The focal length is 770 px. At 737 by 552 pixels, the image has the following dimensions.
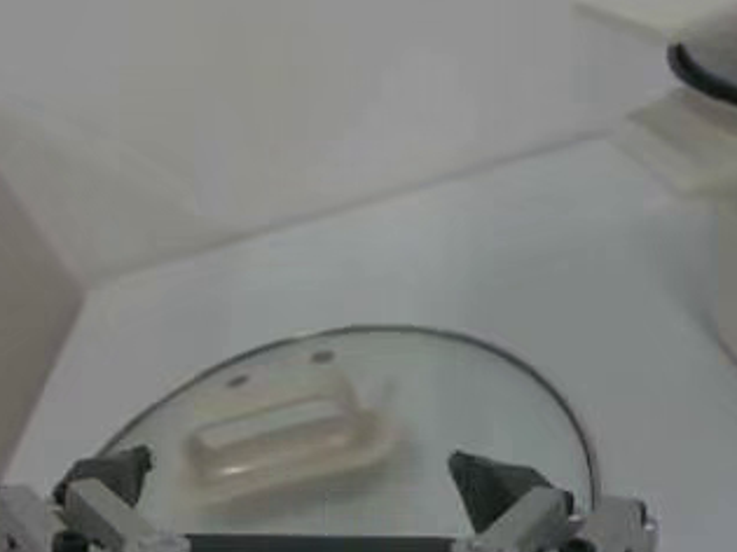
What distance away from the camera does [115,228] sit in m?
0.66

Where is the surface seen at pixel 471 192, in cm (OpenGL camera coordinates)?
(8.0, 6.6, -63.1)

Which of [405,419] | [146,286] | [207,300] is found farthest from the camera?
[146,286]

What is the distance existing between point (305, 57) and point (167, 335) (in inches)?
9.58

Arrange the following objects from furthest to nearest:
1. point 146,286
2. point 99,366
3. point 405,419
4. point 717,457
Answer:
point 146,286, point 99,366, point 405,419, point 717,457

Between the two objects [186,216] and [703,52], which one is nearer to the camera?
[703,52]

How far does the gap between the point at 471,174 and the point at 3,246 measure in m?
0.42

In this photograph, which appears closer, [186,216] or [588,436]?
[588,436]

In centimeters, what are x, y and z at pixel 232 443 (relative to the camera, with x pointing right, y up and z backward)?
(-6.5, -7.9, -35.9)

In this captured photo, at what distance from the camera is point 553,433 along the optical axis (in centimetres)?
38.0

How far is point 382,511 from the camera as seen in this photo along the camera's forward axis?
0.36 meters

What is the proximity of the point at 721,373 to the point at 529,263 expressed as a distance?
0.15 m

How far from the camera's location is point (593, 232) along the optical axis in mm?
531

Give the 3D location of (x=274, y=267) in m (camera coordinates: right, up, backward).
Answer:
(-0.076, 0.006, -0.608)

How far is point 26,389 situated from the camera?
0.73 meters

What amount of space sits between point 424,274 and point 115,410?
0.23m

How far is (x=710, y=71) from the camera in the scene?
1.059 feet

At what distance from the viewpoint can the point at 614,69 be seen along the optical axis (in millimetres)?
633

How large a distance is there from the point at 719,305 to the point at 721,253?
0.03 metres

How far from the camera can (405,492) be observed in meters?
0.37

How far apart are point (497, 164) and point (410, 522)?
379 mm

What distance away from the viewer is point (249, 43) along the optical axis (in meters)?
0.60

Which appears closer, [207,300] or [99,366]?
[99,366]
